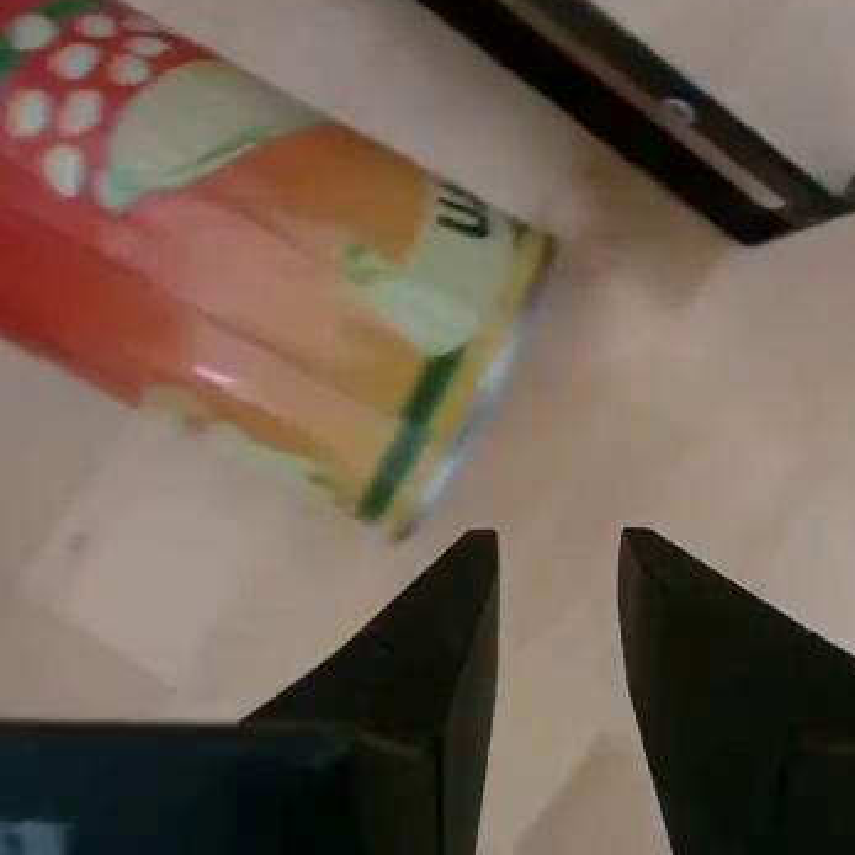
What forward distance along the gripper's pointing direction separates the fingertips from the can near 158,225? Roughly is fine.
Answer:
0.04 m
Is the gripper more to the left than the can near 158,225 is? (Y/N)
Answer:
N
